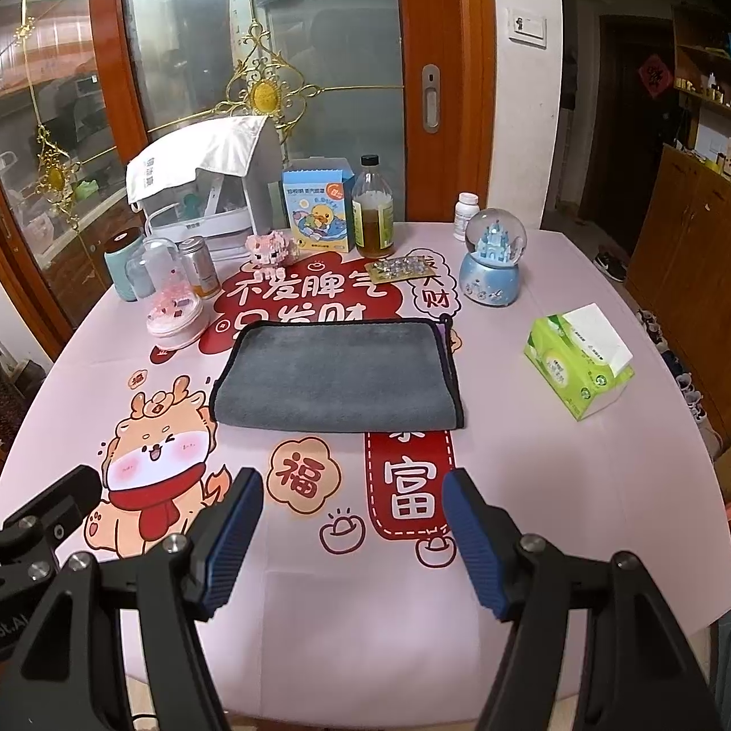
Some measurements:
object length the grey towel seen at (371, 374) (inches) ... 11.9
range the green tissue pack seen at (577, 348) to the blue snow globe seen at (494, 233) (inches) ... 8.5
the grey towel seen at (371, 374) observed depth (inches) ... 17.3
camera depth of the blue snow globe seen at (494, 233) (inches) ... 18.1
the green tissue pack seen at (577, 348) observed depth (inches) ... 14.5
